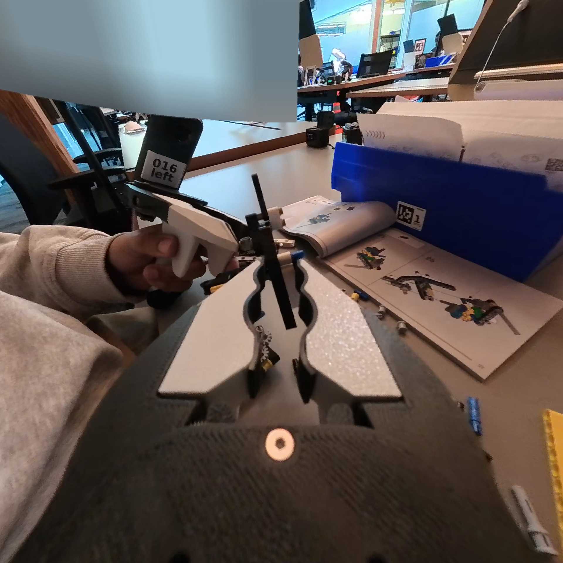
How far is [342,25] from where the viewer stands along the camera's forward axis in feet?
16.223

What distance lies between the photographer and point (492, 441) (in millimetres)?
144

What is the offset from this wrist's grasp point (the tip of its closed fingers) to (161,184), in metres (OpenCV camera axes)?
(-0.130, -0.091, 0.103)

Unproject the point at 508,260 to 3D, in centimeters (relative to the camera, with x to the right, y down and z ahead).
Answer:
(22.2, -2.0, 23.1)

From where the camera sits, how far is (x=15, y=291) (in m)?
0.234

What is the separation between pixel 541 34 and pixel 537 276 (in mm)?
303

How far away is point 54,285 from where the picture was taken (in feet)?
0.786

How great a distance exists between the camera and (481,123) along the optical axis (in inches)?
8.09

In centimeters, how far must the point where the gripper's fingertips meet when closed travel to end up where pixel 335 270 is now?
14.0

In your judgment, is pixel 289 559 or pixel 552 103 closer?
pixel 289 559

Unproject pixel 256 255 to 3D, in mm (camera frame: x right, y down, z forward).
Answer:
(-17, -18, 161)

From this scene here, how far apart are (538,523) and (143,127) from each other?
7.264 feet

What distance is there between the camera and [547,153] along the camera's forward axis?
0.578 ft

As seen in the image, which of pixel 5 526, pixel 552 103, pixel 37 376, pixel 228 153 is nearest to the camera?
pixel 5 526

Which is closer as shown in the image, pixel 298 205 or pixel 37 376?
pixel 37 376

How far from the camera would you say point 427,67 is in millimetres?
3202

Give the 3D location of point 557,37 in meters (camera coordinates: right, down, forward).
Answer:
(0.322, -0.284, 0.275)

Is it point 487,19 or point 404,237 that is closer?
point 404,237

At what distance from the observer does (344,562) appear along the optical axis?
1.44 inches

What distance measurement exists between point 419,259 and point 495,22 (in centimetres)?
36.1

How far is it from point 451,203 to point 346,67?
9.689 feet

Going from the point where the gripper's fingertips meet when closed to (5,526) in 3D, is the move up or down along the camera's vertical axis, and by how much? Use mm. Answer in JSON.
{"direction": "down", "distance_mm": 128}

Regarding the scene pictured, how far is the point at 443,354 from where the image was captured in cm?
18.9

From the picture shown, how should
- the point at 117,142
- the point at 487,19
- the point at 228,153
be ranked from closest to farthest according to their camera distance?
1. the point at 487,19
2. the point at 228,153
3. the point at 117,142

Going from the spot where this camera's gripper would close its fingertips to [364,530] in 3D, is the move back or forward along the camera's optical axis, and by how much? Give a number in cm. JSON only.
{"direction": "back", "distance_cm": 11.3}

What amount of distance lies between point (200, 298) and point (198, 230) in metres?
0.126

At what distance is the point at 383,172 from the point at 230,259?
0.232 m
